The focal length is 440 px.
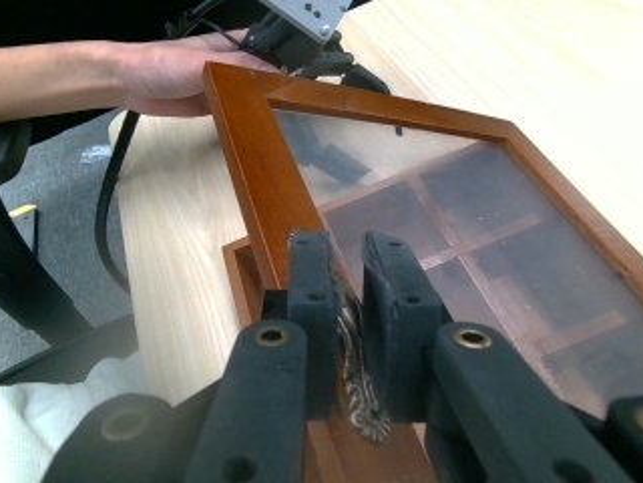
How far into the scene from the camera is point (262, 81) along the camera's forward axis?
23.1 cm

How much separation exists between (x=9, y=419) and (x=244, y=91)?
1.050 ft

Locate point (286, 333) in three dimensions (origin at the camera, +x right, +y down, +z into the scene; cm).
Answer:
(-0.6, 1.5, 7.1)

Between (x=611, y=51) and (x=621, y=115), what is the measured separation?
7.8cm

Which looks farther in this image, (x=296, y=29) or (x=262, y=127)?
(x=296, y=29)

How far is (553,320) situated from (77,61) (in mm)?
355

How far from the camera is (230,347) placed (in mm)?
298

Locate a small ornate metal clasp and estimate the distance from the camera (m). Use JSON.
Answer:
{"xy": [358, 371], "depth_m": 0.096}

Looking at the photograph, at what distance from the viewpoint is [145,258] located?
35.6cm

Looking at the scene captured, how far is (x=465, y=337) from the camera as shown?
0.238 feet

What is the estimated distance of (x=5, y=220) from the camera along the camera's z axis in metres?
0.397

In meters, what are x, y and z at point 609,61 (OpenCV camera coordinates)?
(0.239, -0.150, 0.369)

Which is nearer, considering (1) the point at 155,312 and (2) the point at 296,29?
(2) the point at 296,29

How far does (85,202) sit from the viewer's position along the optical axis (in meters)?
1.444

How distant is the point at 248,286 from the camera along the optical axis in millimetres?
258

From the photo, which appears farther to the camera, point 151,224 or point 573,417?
point 151,224

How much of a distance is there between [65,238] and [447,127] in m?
1.417

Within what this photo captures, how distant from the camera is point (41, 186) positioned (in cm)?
154.3
